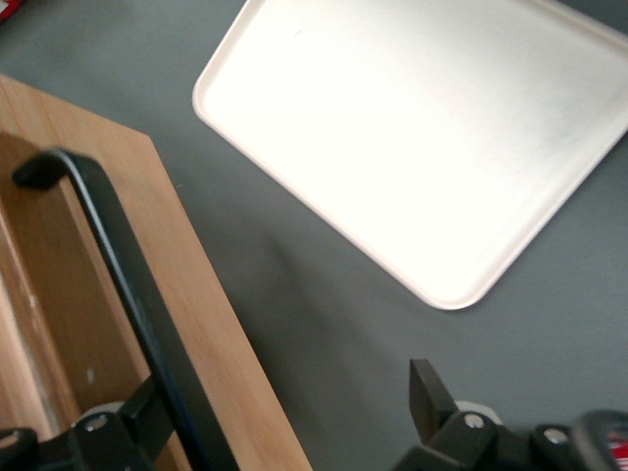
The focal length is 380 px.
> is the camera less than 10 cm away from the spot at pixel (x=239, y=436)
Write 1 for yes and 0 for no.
0
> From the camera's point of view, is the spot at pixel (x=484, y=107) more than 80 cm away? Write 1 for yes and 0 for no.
0
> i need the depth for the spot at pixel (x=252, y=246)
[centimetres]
40.7 cm.
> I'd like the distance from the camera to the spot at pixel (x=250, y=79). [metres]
0.404 m from the camera.
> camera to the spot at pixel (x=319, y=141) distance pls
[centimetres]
The camera is 38.0 cm from the spot at pixel (x=319, y=141).
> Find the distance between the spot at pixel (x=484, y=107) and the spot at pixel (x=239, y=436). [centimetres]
Just about 31.7 cm.
